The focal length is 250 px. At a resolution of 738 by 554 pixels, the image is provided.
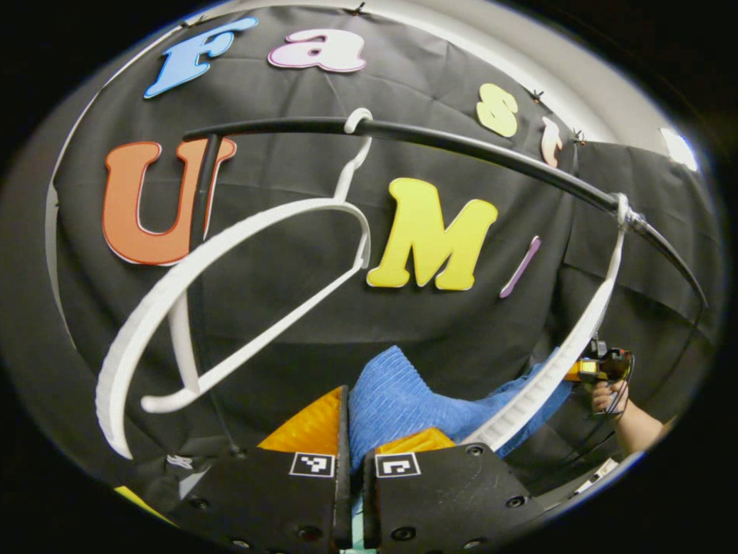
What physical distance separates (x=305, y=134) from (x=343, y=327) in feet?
1.558

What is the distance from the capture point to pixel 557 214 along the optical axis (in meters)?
0.704

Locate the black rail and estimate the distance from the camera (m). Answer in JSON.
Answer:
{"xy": [483, 149], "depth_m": 0.131}

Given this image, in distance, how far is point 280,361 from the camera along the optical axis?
1.795 feet

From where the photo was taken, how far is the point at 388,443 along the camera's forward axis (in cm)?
7.5

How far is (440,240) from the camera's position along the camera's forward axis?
57.3 centimetres

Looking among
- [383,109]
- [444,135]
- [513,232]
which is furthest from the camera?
[513,232]

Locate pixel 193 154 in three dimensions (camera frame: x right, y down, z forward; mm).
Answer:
(-297, -243, 290)

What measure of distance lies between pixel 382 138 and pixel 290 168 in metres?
0.292

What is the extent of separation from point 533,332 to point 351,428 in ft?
3.470

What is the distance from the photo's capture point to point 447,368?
77.4 cm

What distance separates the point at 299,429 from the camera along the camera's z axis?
0.273ft

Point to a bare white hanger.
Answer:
(229, 292)

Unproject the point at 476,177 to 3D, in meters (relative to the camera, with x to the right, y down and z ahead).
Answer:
(0.281, -0.295, 0.552)

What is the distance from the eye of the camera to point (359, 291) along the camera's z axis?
0.550 metres

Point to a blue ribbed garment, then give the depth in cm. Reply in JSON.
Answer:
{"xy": [405, 401], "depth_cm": 10.3}

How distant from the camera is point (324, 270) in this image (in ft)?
1.636

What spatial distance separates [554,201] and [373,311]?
0.811m

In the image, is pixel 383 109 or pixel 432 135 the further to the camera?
pixel 383 109

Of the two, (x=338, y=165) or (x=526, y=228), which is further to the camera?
(x=526, y=228)
